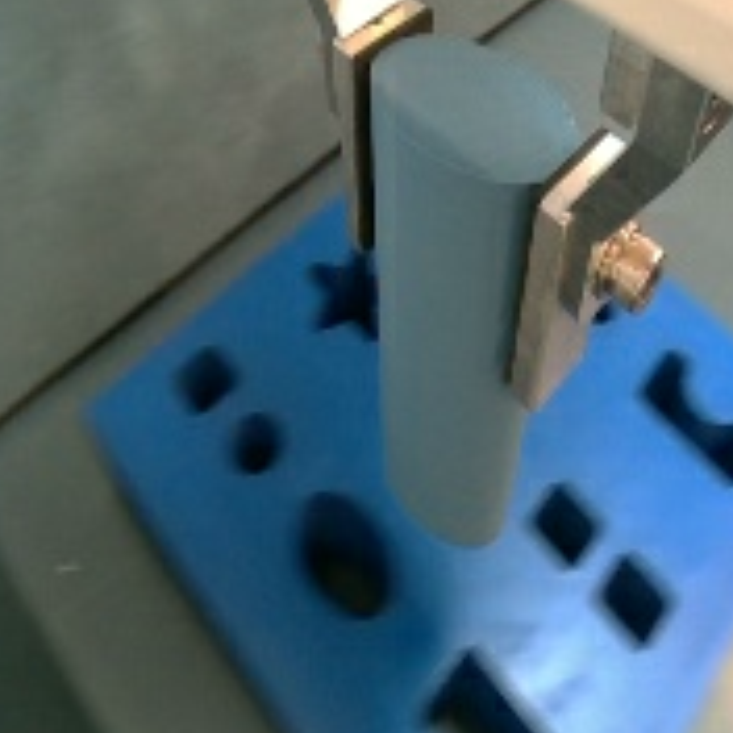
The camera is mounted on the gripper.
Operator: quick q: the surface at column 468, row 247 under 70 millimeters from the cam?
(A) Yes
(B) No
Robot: B
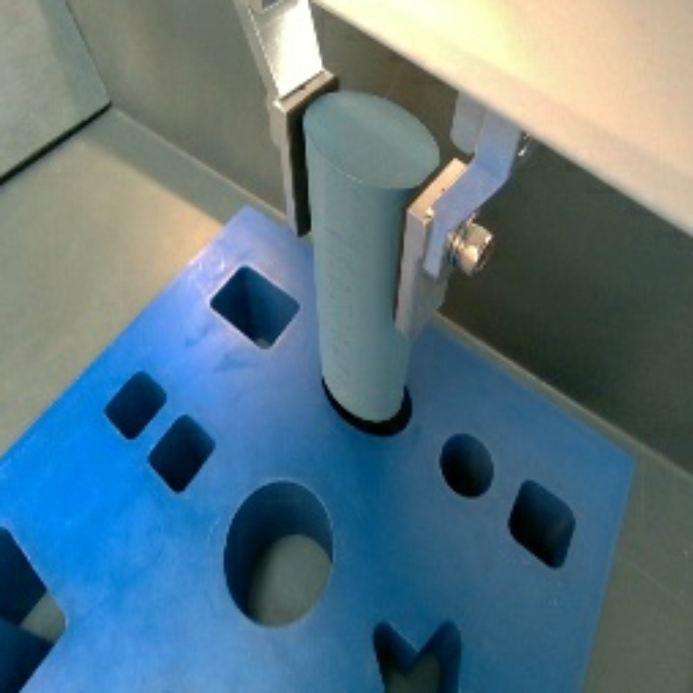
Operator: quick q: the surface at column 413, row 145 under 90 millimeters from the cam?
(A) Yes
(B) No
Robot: B
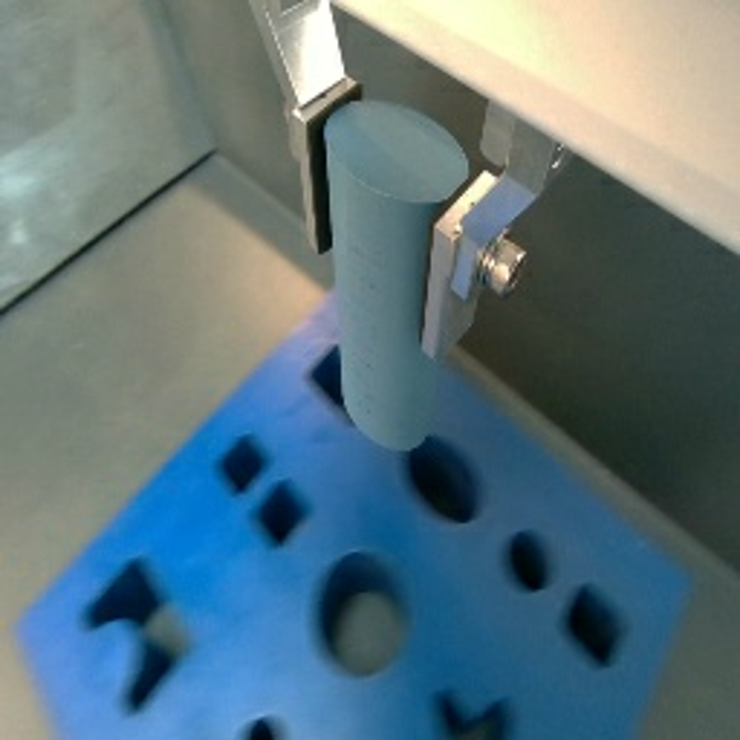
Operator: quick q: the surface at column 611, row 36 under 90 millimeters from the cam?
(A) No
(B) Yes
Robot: B
